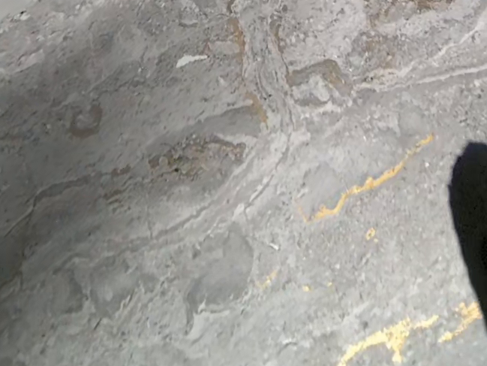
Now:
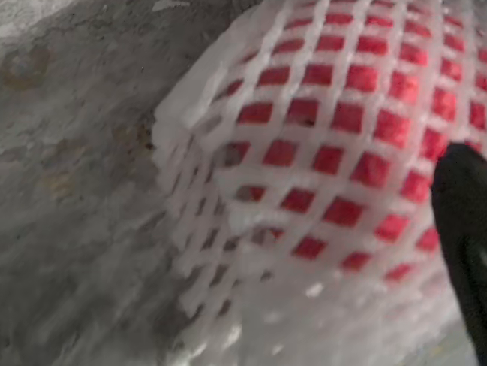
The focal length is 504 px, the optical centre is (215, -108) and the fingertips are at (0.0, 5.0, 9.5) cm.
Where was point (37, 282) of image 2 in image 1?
[103, 262]
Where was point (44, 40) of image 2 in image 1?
[98, 101]
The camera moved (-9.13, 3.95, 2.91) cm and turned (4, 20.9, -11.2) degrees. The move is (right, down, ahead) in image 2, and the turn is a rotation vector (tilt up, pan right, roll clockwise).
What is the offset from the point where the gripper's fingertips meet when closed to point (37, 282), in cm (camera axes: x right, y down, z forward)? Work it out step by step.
Same point in image 1: (103, 262)
Lens distortion: small
Without the rotation = (103, 262) rotated by (-4, -20.9, 11.2) degrees = (-234, 349)
Disparity in x = -234 - 37 = -271 px
Pixels from centre = -234 - 215 = -449 px
Depth = (focal length * move right - pixels from centre * move ahead) / disparity = (504 * (-9.13) - (-449) * 2.91) / (-271) = (-4601.52 - (-1306.59)) / (-271) = -3294.93 / (-271) = 12.2 cm
Right of the camera: about -4.3 cm
Down from the camera: about 8.9 cm
From the fingertips = (right, down, depth) - fingertips = (-4.3, 8.9, 12.2) - (0.0, 5.0, 9.5) = (-4.3, 3.9, 2.7) cm
Between the fingers? no
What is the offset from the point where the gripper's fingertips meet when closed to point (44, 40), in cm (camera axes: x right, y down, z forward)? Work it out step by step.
Same point in image 1: (98, 101)
Lens distortion: small
Without the rotation = (98, 101) rotated by (-4, -20.9, 11.2) degrees = (-188, 136)
Disparity in x = -188 - 44 = -232 px
Pixels from centre = -188 - 215 = -403 px
Depth = (focal length * move right - pixels from centre * move ahead) / disparity = (504 * (-9.13) - (-403) * 2.91) / (-232) = (-4601.52 - (-1172.73)) / (-232) = -3428.79 / (-232) = 14.8 cm
Right of the camera: about -5.0 cm
Down from the camera: about 4.1 cm
From the fingertips = (right, down, depth) - fingertips = (-5.0, 4.1, 14.8) - (0.0, 5.0, 9.5) = (-5.0, -0.9, 5.3) cm
Between the fingers? no
